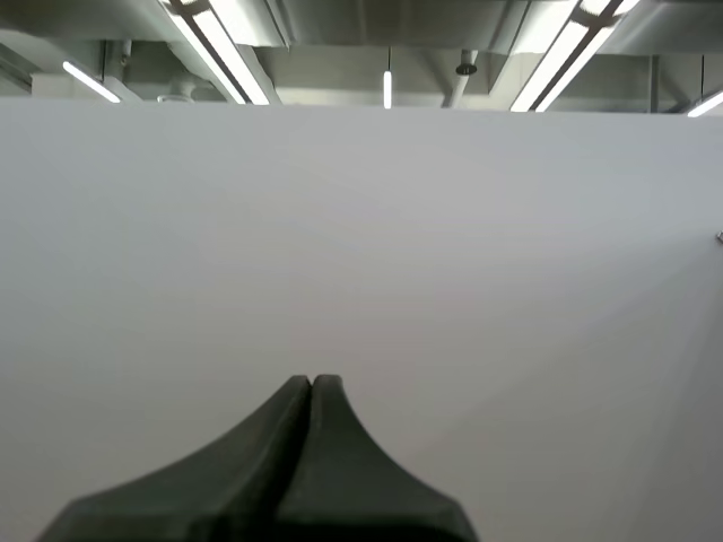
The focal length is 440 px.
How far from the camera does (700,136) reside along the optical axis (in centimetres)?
53.8

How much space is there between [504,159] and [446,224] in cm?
10.9

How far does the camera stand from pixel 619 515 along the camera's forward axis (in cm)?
53.1

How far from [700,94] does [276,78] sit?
12.387 ft

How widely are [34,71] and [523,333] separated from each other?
5767mm

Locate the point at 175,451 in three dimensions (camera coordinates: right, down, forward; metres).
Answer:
(-0.248, 0.231, 0.571)

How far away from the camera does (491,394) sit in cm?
54.4

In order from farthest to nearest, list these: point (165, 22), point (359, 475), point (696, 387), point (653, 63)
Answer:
point (653, 63)
point (165, 22)
point (696, 387)
point (359, 475)

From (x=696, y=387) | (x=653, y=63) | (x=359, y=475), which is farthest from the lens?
(x=653, y=63)

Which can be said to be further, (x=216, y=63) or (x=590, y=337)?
(x=216, y=63)

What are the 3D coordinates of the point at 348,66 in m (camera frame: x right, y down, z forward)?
(-0.137, -1.812, 3.767)

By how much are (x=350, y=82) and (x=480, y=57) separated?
46.49 inches

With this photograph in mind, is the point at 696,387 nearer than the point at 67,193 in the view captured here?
Yes

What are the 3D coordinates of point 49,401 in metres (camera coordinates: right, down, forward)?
(-0.425, 0.170, 0.585)

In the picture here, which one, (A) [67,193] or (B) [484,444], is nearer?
(B) [484,444]

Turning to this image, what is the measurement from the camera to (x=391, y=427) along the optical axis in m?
0.55

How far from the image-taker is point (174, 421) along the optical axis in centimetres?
57.2

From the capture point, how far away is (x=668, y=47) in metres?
2.47

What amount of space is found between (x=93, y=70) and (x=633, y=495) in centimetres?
436.9

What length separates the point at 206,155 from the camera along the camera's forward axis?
569mm

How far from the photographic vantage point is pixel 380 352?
55.5cm

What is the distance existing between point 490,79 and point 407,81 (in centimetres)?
79.8

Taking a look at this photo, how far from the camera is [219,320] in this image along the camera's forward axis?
0.57 m
